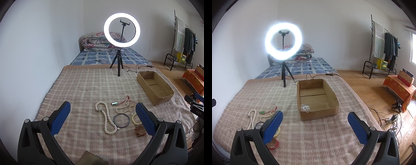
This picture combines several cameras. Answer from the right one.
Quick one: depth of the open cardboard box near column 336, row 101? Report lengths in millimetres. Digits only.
347

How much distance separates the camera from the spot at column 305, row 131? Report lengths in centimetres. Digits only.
26.8

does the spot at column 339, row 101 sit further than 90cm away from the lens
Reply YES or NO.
NO

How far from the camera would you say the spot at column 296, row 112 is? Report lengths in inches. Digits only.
13.9

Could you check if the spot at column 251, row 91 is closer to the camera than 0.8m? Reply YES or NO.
YES

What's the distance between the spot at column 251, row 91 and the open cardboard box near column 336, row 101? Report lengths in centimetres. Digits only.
62.8

